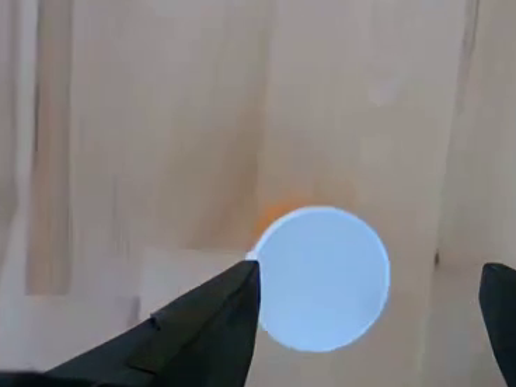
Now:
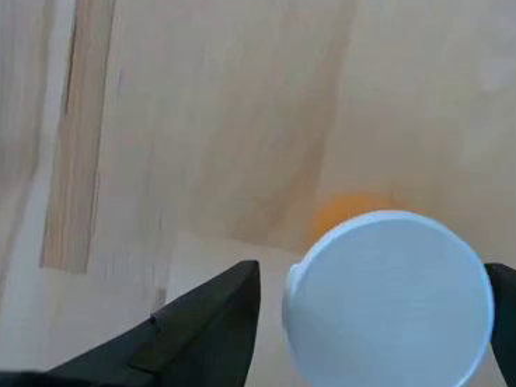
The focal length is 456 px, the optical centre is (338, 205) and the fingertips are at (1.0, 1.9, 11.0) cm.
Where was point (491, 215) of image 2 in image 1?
[390, 201]
